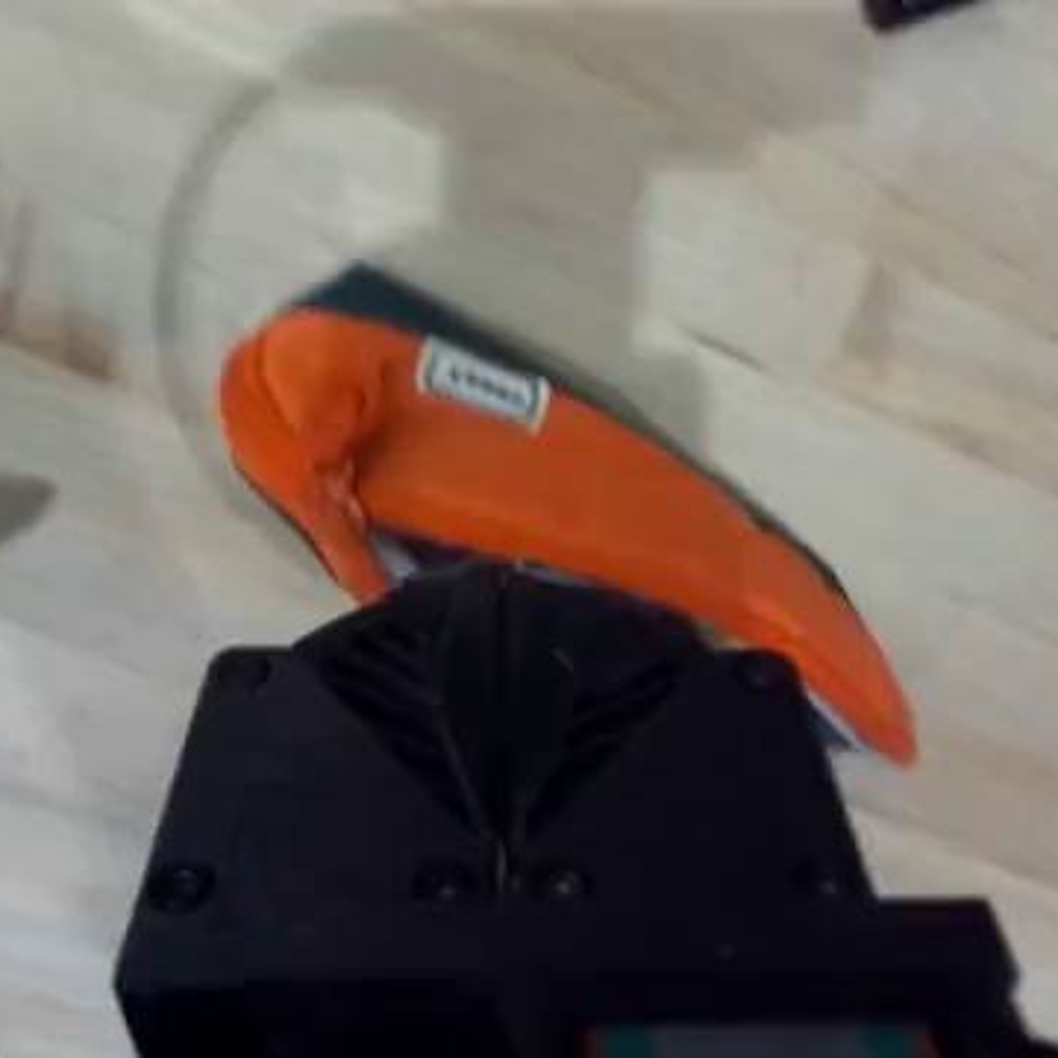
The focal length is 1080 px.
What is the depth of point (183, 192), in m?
0.322
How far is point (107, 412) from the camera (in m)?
0.341
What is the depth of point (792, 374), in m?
0.352
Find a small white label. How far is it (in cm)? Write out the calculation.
Pixel: (468, 380)
Endpoints: (422, 362), (546, 408)
Size in pixels = sqrt((546 - 422)**2 + (408 - 362)**2) = 132 px
Physical size ~ 3.7 cm
Depth = focal length * physical size / size in pixels = 1080 * 3.7 / 132 = 30.3 cm
